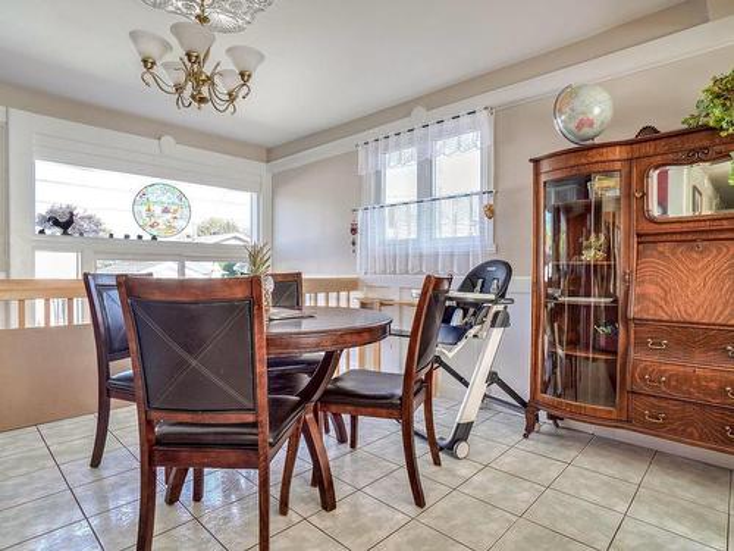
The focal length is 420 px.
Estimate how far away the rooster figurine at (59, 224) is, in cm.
359.0
